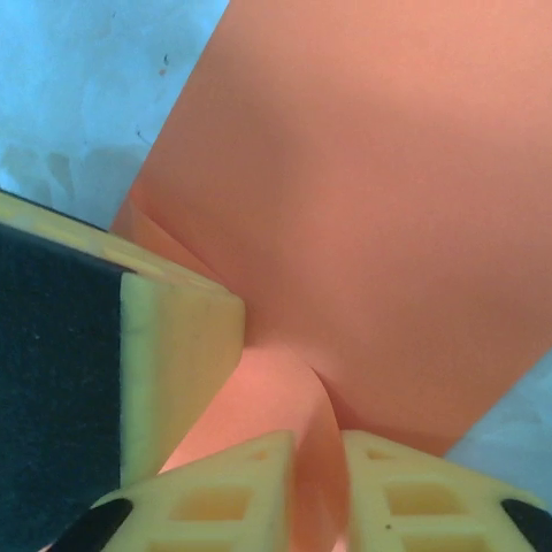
The vertical component of the paper at (x=431, y=207)'s offset from the gripper axis, in the wrist image, is 1.9 inches up.
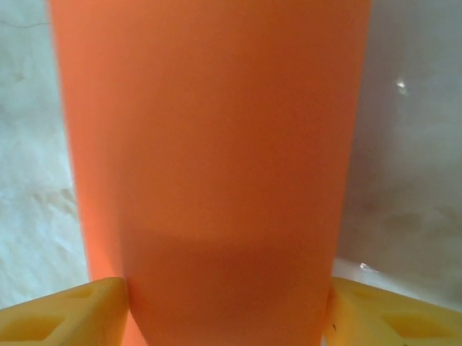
The vertical component of the paper at (x=205, y=134)'s offset from the gripper axis, in the wrist image, is 1.9 inches up.
